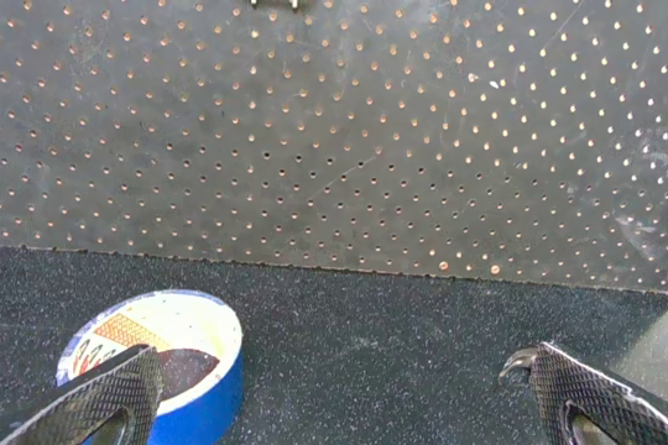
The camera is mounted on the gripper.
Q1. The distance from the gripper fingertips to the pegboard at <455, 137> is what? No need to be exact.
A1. The gap is 10 inches.

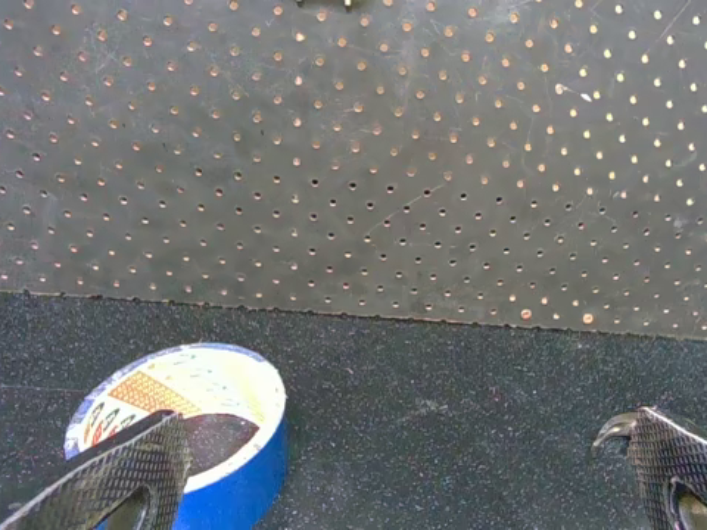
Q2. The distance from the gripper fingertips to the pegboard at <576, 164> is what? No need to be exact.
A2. The gap is 10 inches.

